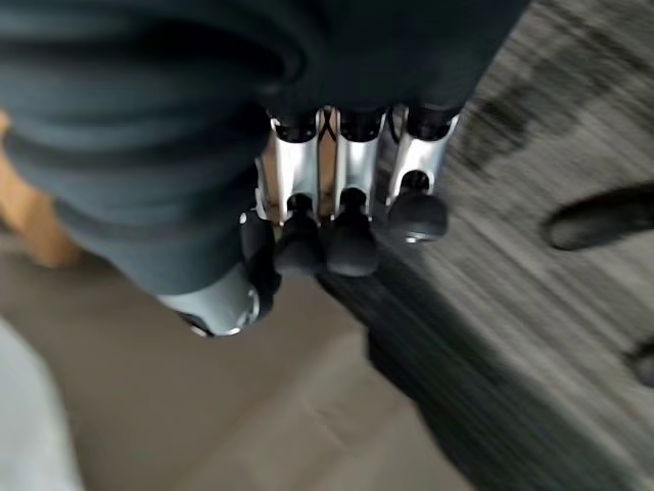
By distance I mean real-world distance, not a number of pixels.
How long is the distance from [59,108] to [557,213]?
0.73 metres

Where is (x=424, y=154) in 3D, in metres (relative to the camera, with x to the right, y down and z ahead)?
(0.040, -0.038, 0.115)

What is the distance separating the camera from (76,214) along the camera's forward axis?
2.66 inches

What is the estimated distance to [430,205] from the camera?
0.398ft

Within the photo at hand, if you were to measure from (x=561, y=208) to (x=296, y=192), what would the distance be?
63.8 centimetres

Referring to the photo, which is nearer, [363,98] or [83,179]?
[83,179]

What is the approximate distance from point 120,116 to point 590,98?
698mm

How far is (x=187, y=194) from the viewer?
6.5cm

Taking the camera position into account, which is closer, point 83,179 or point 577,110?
point 83,179

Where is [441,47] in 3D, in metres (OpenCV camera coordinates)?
(0.028, -0.046, 0.070)

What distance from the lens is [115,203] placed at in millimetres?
62

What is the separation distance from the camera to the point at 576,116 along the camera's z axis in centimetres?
52.4

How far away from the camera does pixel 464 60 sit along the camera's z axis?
0.07m

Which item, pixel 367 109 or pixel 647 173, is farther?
pixel 647 173

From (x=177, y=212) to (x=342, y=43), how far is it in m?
0.05

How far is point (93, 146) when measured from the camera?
2.13 inches

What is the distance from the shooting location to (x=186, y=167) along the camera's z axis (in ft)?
0.20
